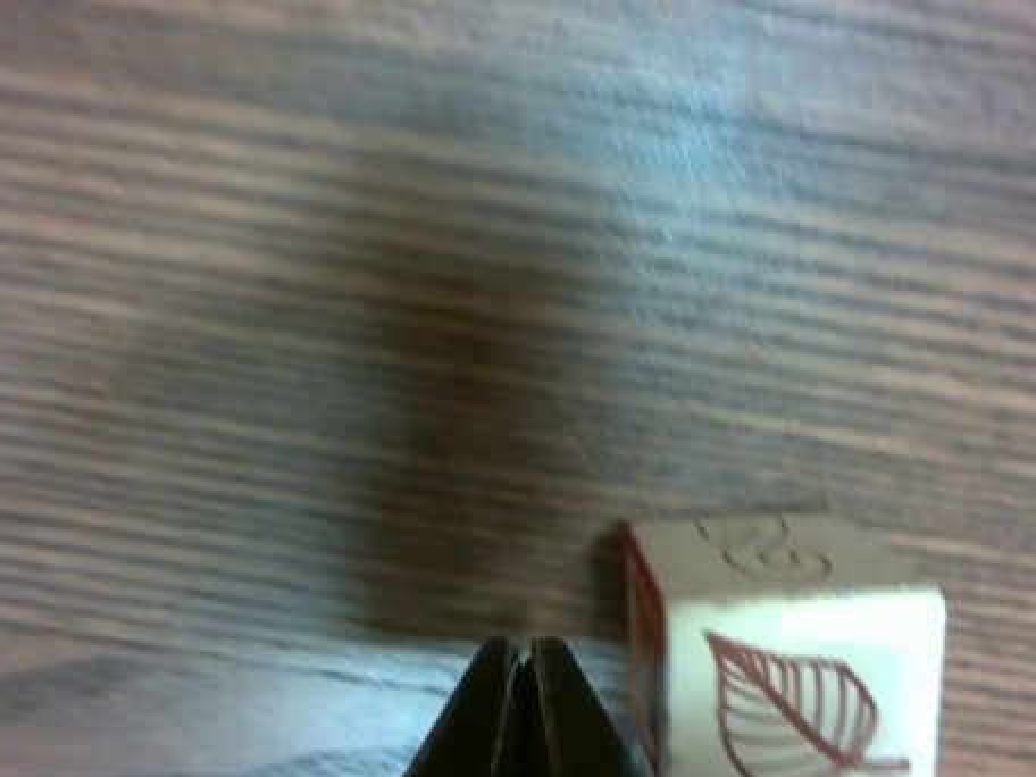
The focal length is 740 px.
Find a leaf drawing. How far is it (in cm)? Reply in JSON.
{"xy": [796, 703], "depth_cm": 8.2}
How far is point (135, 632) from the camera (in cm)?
10.9
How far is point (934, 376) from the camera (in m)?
0.105
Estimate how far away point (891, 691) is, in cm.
8.2
